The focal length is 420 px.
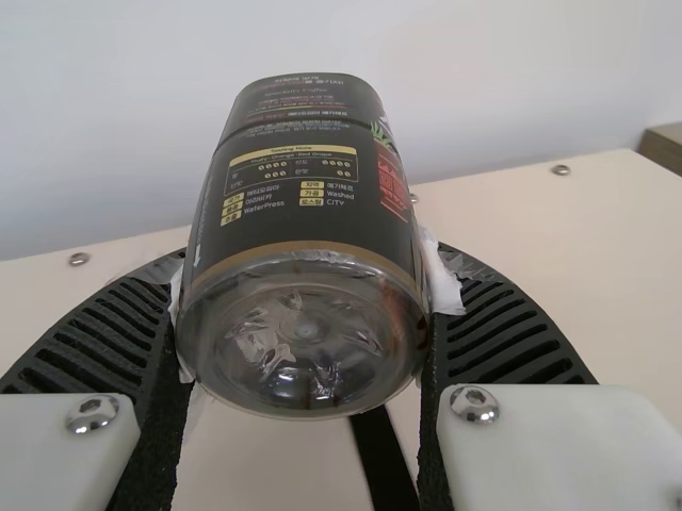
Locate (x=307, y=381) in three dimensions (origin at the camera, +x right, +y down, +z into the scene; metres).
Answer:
(-0.008, 0.029, 0.095)

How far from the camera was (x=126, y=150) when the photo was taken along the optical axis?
13.14 inches

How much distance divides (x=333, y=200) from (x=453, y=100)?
1.084 feet

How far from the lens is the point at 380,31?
33.0cm

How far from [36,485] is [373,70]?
35.2 centimetres

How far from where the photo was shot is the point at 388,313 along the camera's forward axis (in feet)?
0.288

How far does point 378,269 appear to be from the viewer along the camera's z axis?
83mm

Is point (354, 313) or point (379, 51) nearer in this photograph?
point (354, 313)

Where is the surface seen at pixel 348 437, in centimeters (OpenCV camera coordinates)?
(0.3, 8.3, 19.1)

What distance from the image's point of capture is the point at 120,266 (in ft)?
0.945

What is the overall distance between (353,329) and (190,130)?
30.1 cm

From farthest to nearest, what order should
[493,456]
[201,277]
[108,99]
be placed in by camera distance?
1. [108,99]
2. [201,277]
3. [493,456]

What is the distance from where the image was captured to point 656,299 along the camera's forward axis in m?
0.246

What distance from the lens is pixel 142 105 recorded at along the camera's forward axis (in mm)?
319

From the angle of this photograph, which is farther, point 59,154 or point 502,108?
point 502,108

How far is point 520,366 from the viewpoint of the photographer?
7.7cm

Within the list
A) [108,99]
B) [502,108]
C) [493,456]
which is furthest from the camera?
[502,108]

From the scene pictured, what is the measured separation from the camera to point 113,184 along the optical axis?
0.346 metres

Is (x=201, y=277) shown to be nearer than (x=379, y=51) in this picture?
Yes

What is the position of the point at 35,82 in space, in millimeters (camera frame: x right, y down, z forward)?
(-217, -123, 294)

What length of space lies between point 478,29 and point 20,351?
400mm

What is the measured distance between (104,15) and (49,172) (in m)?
0.129

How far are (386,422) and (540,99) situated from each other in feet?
1.139
